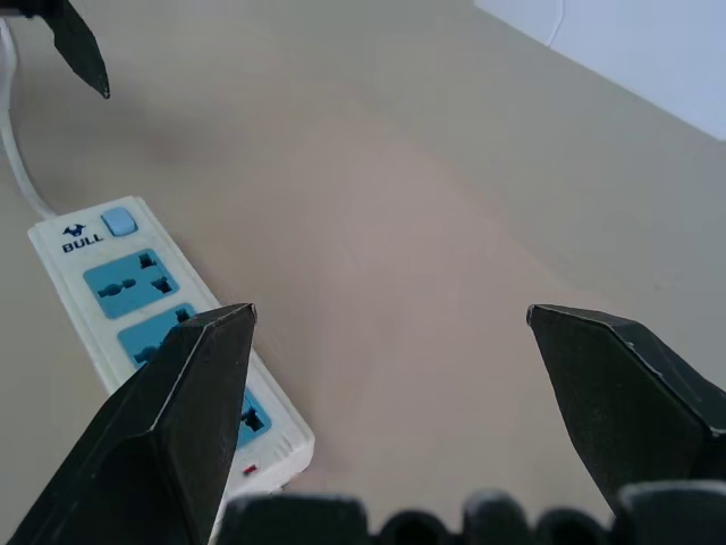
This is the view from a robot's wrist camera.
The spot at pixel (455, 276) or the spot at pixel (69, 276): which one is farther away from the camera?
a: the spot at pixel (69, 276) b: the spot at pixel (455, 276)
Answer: b: the spot at pixel (455, 276)
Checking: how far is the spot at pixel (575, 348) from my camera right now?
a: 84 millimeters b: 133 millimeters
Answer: a: 84 millimeters
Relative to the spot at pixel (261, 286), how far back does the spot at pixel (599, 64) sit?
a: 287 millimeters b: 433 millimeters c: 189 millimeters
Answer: a: 287 millimeters
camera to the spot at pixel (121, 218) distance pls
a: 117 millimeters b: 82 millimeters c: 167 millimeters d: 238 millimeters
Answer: d: 238 millimeters
